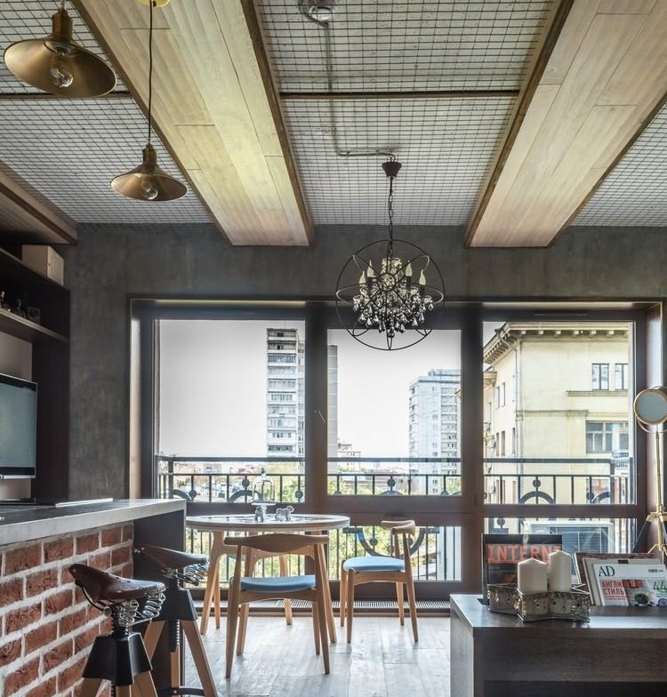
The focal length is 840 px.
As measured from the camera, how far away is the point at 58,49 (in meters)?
2.11

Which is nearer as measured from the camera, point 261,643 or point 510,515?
point 261,643

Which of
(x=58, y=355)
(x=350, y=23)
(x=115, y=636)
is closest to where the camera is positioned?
(x=115, y=636)

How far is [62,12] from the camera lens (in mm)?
2145

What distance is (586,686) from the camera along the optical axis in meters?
3.02

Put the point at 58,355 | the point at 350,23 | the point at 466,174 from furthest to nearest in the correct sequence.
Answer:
the point at 58,355
the point at 466,174
the point at 350,23

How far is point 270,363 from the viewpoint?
20.1ft

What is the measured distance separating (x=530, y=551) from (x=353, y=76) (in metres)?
1.99

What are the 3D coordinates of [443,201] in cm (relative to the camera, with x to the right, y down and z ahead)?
(69, -92, 527)

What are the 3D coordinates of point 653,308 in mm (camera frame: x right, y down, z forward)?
(2256, -279, 5945)

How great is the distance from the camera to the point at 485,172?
4672 mm

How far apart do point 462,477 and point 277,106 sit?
3326mm

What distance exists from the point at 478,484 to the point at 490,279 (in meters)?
1.44

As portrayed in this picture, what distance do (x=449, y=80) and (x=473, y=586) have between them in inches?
146

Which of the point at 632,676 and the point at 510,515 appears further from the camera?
the point at 510,515

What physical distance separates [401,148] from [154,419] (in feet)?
9.25

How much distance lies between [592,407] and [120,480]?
336cm

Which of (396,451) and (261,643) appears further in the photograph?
(396,451)

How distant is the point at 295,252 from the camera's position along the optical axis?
5.85 meters

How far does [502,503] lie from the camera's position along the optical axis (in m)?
5.96

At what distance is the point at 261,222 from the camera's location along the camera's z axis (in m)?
5.20

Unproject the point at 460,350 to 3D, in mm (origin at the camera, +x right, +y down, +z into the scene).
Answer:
(921, 16, 6125)

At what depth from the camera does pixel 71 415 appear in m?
5.73
